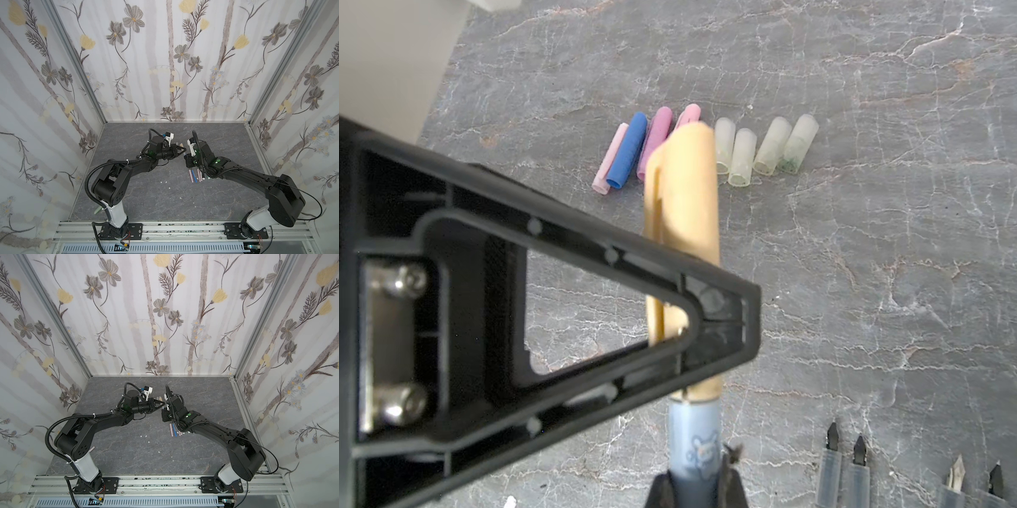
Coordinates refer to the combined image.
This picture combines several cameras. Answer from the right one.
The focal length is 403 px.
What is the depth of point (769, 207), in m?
0.273
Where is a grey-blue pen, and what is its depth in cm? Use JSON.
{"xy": [694, 439], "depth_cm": 8.7}
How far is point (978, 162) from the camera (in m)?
0.244
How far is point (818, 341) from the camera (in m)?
0.236
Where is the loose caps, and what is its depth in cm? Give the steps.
Location: (742, 155)
Edges: (737, 187), (748, 128)
Span in pixels = √((748 - 737)² + (187 - 128)²) = 60 px
Physical span ≈ 4.0 cm
Depth = focal length · physical span / span in pixels = 403 · 4.0 / 60 = 26.9 cm
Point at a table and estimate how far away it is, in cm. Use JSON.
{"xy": [973, 174], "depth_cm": 24.2}
